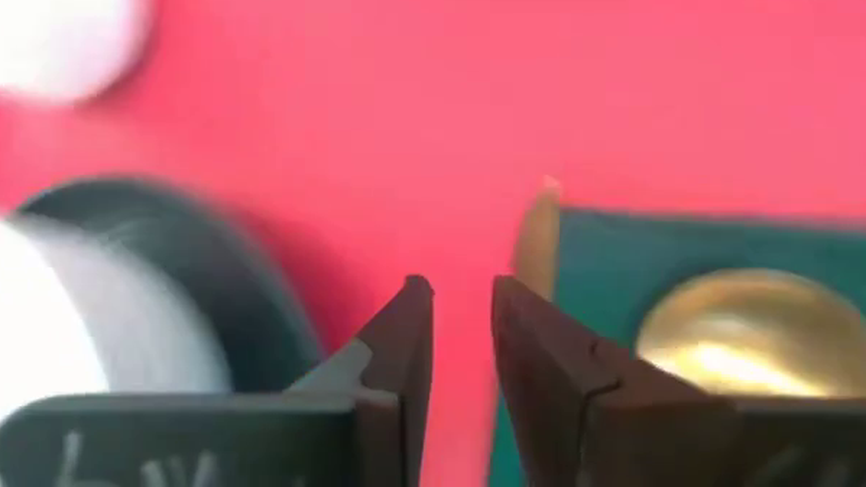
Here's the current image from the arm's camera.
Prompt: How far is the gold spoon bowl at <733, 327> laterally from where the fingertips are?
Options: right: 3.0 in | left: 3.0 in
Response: right: 3.0 in

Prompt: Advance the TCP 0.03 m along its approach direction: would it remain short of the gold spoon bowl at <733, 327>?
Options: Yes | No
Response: No

